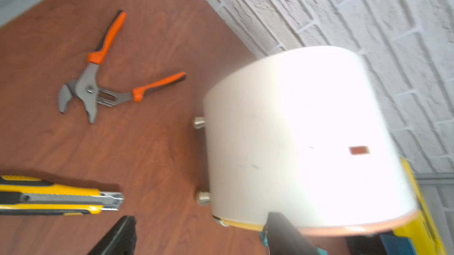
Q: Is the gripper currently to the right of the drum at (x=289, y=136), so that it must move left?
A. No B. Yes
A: A
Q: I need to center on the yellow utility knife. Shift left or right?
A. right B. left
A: B
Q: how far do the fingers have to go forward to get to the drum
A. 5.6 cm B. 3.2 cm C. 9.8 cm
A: C
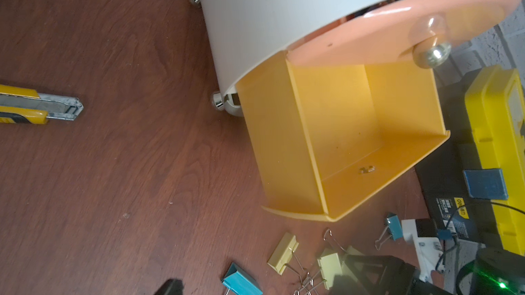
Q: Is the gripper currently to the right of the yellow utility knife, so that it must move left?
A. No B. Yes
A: B
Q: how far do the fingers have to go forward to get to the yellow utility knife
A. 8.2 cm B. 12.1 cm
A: B
